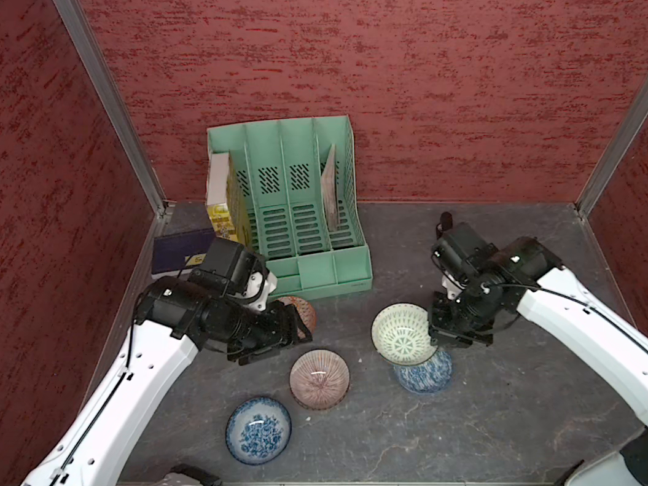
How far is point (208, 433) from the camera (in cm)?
84.7
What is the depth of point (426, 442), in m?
0.840
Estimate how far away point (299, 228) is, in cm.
117.3
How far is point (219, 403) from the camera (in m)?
0.885
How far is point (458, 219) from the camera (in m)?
1.213
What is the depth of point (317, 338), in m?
0.976
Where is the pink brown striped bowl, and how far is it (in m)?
(319, 378), 0.889 m
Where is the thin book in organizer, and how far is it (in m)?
(331, 201), 1.125 m
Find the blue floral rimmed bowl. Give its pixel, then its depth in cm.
(258, 430), 83.9 cm
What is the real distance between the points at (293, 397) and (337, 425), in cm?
11.0
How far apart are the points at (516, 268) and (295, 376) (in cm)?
50.8
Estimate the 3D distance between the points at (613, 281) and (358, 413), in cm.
74.9
